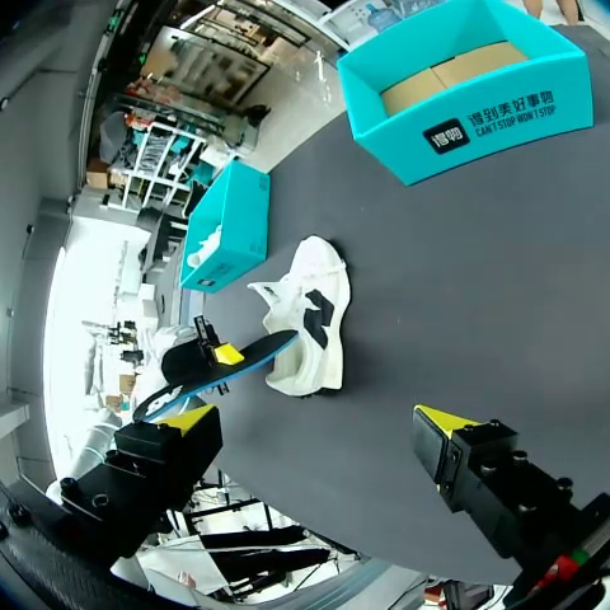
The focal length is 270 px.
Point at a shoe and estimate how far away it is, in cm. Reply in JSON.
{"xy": [309, 301], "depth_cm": 43.6}
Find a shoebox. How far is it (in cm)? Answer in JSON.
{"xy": [233, 203], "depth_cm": 63.8}
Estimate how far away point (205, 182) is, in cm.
349.6
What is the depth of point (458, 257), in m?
0.33
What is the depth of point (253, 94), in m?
3.52
